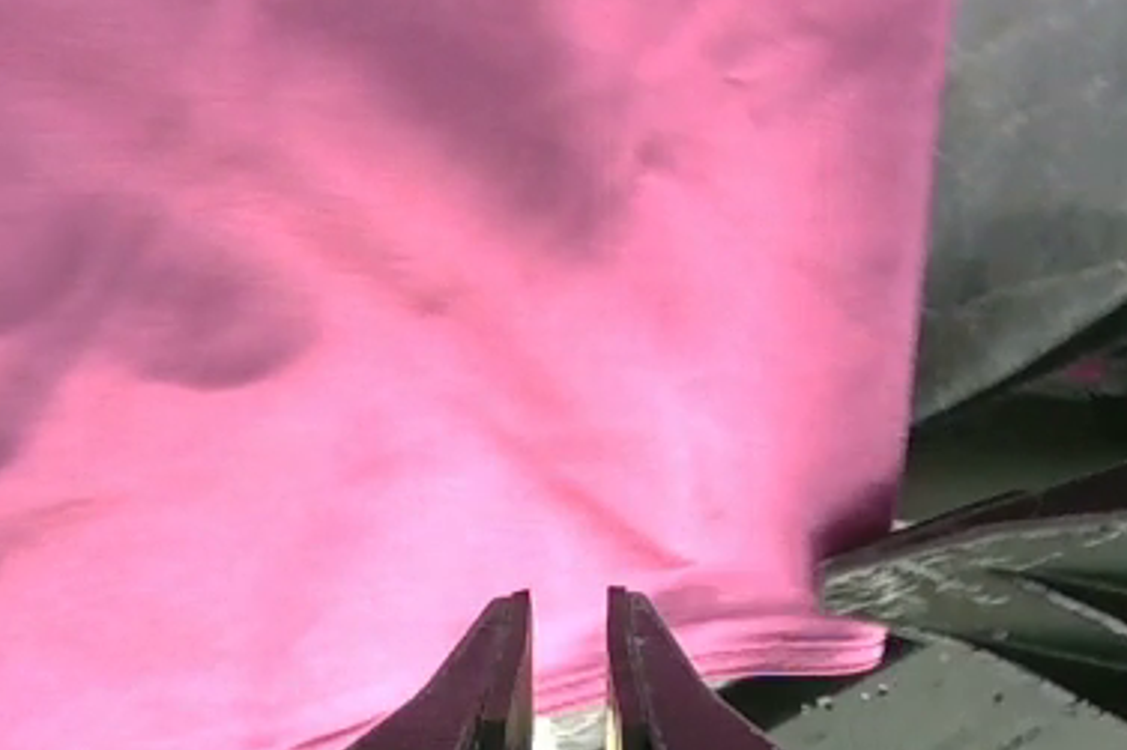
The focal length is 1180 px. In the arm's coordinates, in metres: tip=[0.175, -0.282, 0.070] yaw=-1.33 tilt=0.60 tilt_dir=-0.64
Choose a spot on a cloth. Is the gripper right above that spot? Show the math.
Cloth: pixel (225, 216)
Where the gripper would land: (395, 427)
Offset right in the image ≈ -0.024 m
Offset up in the image ≈ 0.042 m
Image right, in the arm's axes = (cos(yaw), sin(yaw)) = (cos(-1.33), sin(-1.33)) = (0.238, -0.971)
Image up, in the arm's axes = (-sin(yaw), cos(yaw)) = (0.971, 0.238)
Move = offset right × image right + offset up × image up = -0.024 × (0.238, -0.971) + 0.042 × (0.971, 0.238) = (0.035, 0.033) m
Target = tip + move = (0.175, -0.282) + (0.035, 0.033) = (0.210, -0.249) m
Distance to move = √(0.035² + 0.033²) = 0.048 m
Lined up (within 0.02 m)? 0.048 ≥ 0.02, so no
